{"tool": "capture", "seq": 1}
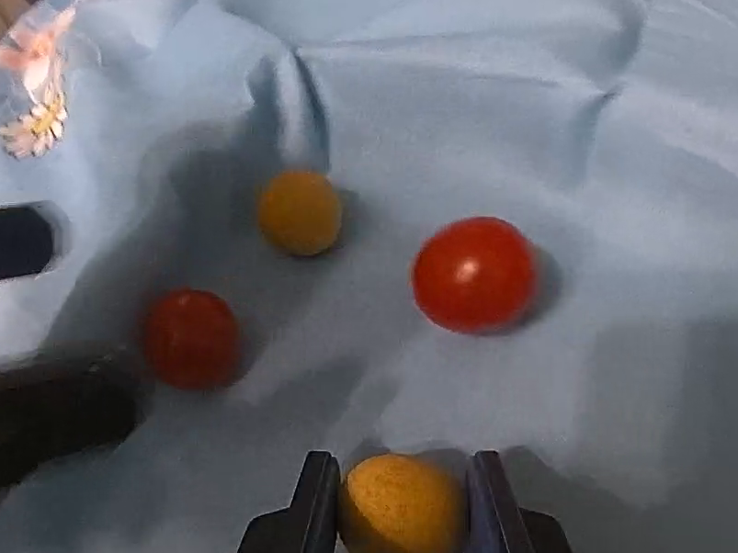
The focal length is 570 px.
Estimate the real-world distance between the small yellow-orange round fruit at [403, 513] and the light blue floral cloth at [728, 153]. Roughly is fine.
13 cm
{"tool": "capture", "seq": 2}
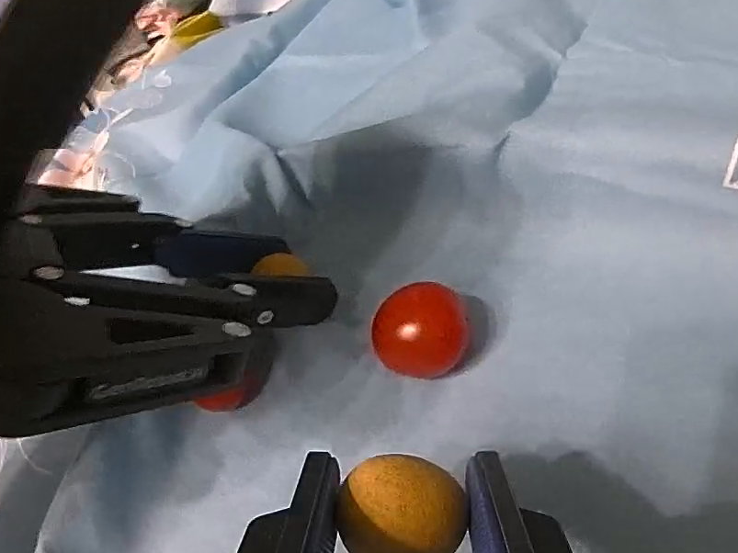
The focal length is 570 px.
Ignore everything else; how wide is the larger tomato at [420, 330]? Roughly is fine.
3 cm
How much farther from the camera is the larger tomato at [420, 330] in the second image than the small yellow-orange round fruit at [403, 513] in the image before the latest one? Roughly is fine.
7 cm
